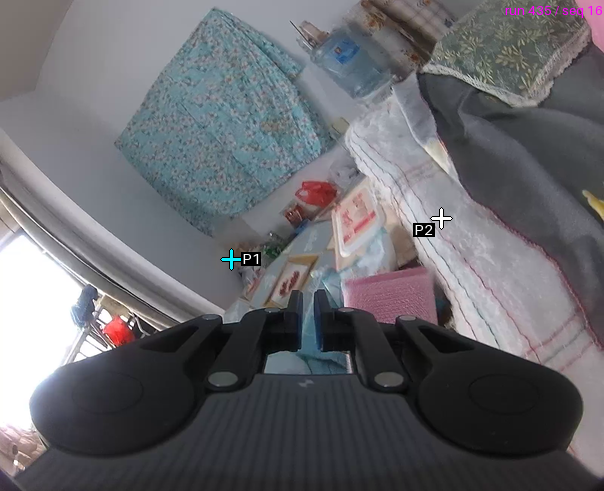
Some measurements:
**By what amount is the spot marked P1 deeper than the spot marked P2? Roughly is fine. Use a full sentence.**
From the camera, the spot marked P1 is more distant than the spot marked P2 by 1.97 m.

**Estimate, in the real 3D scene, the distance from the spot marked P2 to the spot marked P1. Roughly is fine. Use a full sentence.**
The 3D distance between the spot marked P2 and the spot marked P1 comes to 2.10 m.

